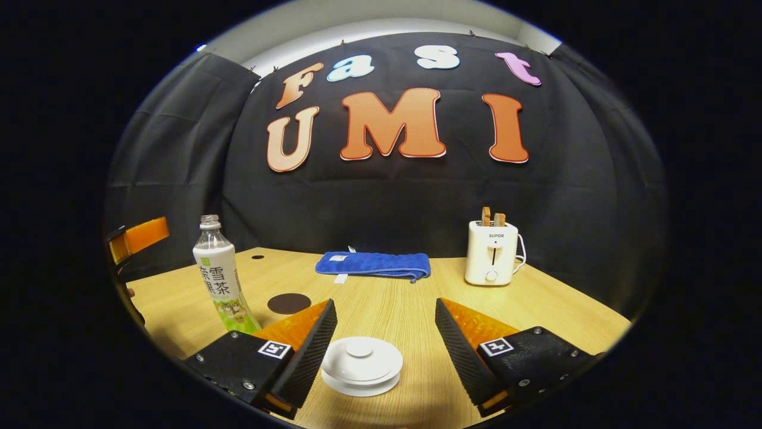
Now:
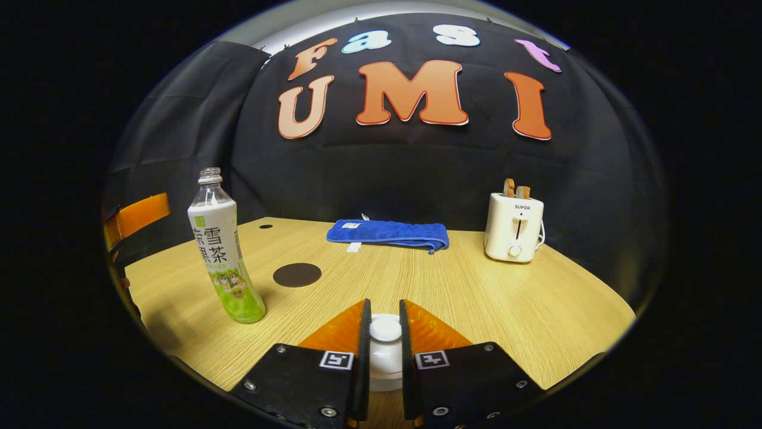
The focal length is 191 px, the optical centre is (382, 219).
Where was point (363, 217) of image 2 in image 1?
[350, 249]
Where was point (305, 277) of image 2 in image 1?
[296, 306]
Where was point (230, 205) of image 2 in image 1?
[229, 249]
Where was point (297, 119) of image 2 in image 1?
[285, 152]
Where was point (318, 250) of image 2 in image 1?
[307, 281]
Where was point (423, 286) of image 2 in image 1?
[403, 313]
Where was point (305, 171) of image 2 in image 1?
[293, 204]
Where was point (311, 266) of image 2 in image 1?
[302, 295]
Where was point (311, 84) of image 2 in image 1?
[297, 115]
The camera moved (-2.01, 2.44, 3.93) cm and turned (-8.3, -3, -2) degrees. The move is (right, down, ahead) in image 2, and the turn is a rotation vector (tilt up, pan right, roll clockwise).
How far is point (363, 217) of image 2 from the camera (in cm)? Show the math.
Same point in image 1: (350, 249)
Lens distortion: small
Corrected for the turn = (350, 249) rotated by (8.3, 3, 2) degrees = (360, 220)
Disparity in x = 360 - 363 = -3 px, too small to triangulate
Depth: about 71.9 cm
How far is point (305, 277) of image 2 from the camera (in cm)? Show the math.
Same point in image 1: (296, 306)
Lens distortion: too large to triangulate
Depth: about 31.3 cm
